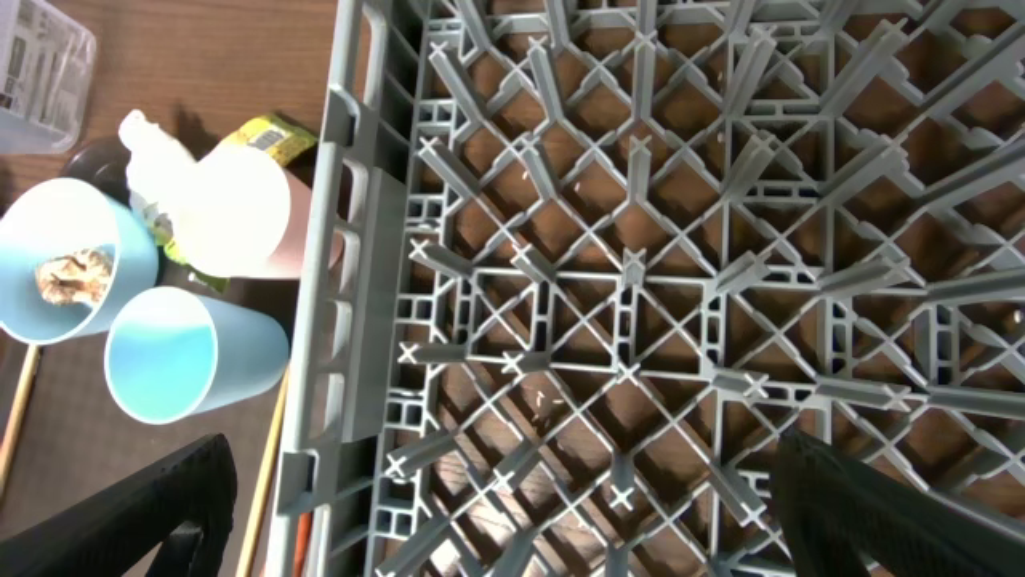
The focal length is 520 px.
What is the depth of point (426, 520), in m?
0.323
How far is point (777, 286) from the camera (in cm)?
29.2
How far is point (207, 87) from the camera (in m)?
0.421
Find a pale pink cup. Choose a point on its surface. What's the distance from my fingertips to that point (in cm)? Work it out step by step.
Where the fingertips would meet: at (506, 476), depth ≈ 9.5 cm
Pale pink cup: at (241, 221), depth ≈ 29.4 cm
Ahead = object depth - fingertip depth = 29.4 - 9.5 = 19.9 cm
Right of the fingertips ≈ -15.1 cm
Down from the fingertips ≈ -7.1 cm
Total distance = sqrt(ahead^2 + right^2 + down^2) = sqrt(19.9^2 + (-15.1)^2 + (-7.1)^2) = 26.0 cm
